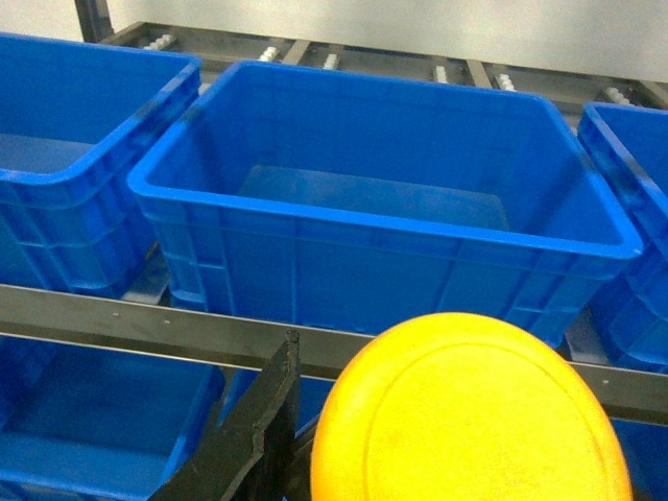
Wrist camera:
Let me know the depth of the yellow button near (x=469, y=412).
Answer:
6.4 cm
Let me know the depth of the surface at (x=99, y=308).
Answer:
44.6 cm
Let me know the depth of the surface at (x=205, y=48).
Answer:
114.4 cm
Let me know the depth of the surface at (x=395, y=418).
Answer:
6.5 cm
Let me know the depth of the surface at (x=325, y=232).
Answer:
34.0 cm
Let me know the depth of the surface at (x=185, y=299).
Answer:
42.7 cm
